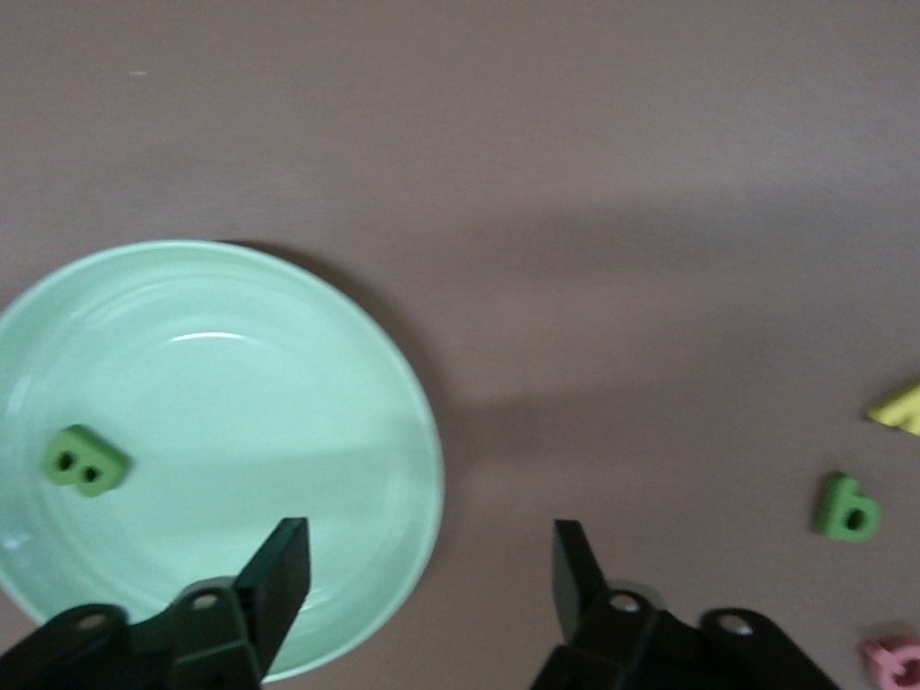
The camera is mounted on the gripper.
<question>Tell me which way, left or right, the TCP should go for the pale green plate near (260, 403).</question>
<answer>left</answer>
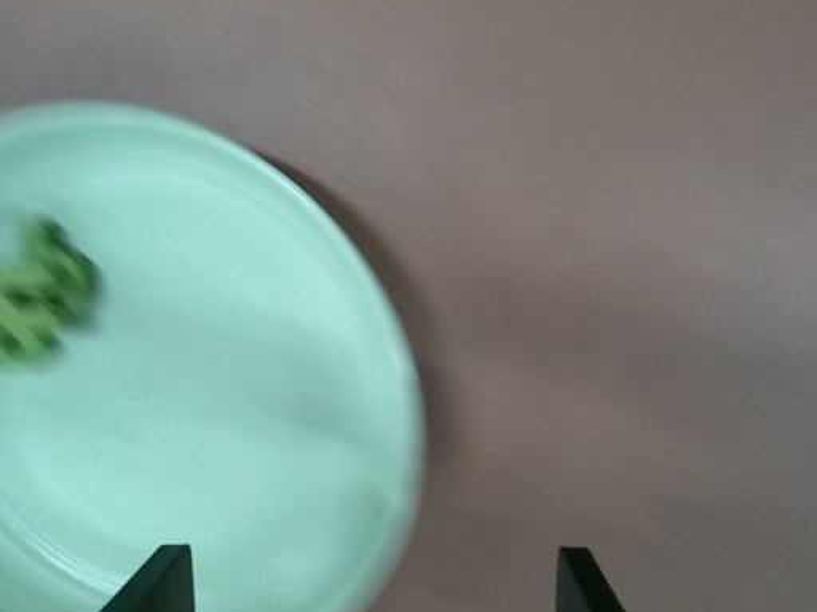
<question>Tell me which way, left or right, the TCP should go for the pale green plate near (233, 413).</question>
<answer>left</answer>
